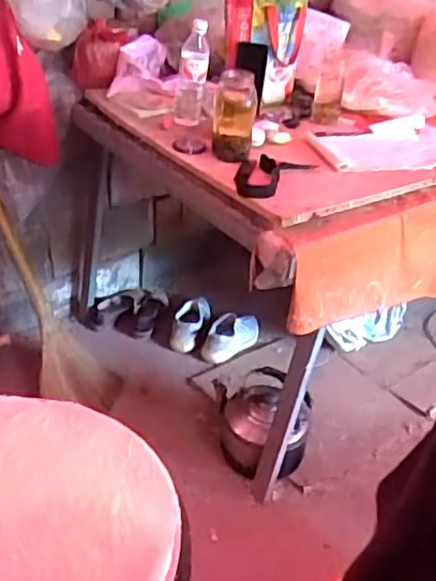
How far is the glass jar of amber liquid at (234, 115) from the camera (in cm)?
136.0
